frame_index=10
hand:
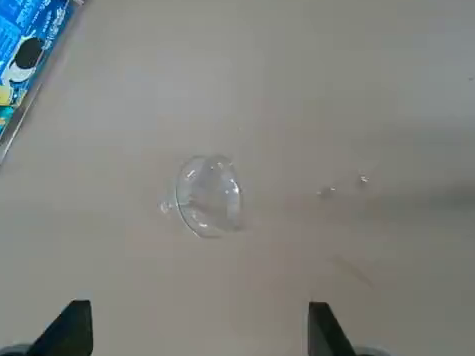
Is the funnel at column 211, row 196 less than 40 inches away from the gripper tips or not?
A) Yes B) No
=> A) Yes
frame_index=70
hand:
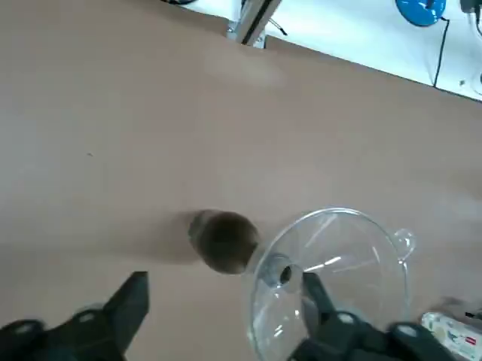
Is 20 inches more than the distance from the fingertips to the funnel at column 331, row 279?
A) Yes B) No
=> A) Yes
